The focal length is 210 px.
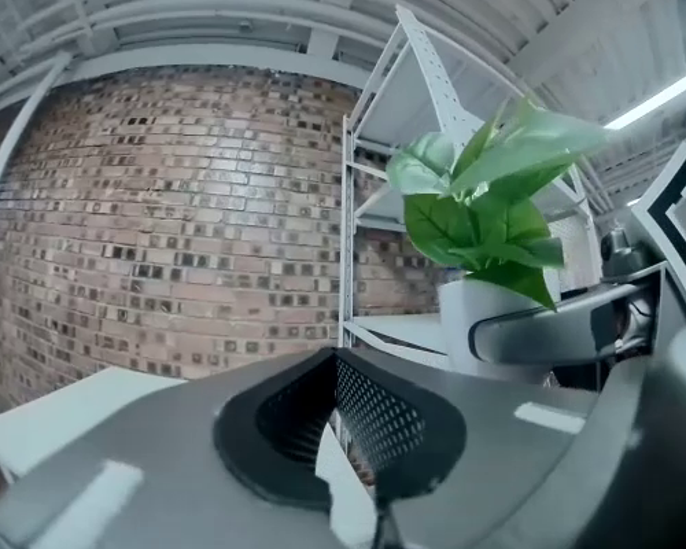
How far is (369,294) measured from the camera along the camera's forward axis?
34.55 inches

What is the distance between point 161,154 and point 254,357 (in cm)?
94.8

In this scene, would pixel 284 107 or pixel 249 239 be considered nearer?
pixel 249 239

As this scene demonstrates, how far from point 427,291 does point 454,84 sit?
0.906 m

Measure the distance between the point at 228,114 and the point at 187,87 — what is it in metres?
0.356

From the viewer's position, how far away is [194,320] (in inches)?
25.54

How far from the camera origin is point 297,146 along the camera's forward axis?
32.64 inches

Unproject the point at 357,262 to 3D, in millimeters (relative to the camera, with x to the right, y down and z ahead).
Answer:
(61, -49, 872)

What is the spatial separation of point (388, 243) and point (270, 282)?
1.773 ft

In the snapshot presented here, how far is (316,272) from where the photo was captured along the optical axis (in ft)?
2.659

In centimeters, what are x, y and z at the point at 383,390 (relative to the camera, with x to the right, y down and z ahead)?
(1.6, 4.5, 7.6)

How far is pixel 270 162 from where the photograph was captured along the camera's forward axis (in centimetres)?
78.6

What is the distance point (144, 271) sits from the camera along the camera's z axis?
59.6cm

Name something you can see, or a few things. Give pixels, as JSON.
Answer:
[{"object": "plant", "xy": [490, 207]}]

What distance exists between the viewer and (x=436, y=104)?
0.949 ft

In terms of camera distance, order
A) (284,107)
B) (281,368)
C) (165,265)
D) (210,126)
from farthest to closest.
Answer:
(284,107) > (210,126) > (165,265) > (281,368)

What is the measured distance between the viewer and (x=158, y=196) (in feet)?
2.048

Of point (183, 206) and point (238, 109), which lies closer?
point (183, 206)
